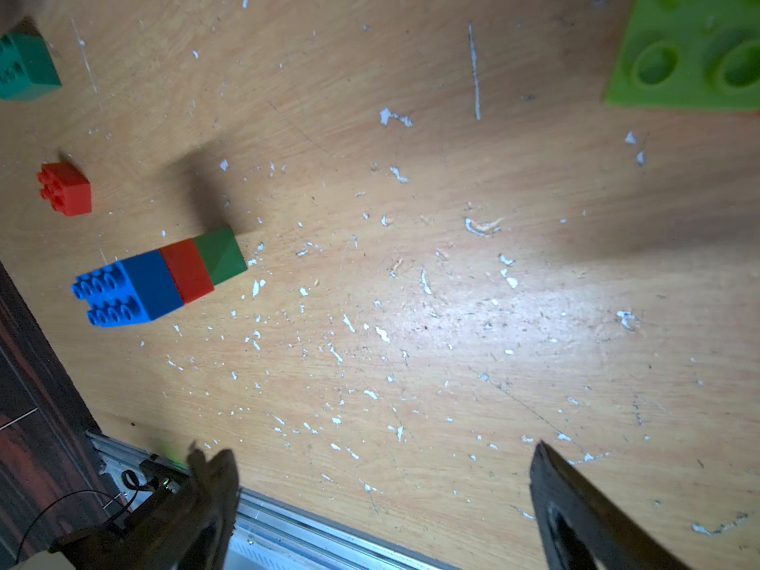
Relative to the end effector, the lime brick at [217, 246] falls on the left.
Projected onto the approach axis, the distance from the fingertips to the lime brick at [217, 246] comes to 5 in.
